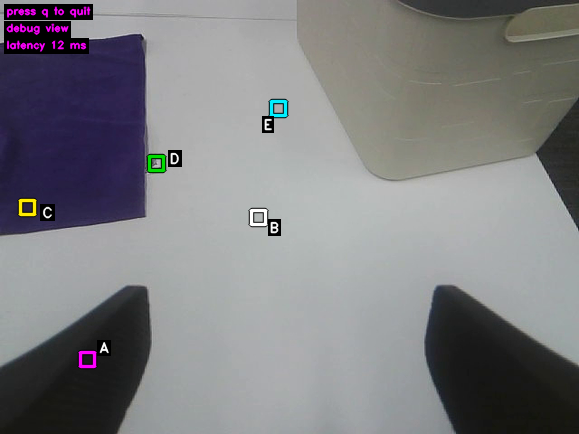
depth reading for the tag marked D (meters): 0.474
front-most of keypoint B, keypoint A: keypoint A
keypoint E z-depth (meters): 0.528
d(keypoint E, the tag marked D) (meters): 0.154
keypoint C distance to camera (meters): 0.418
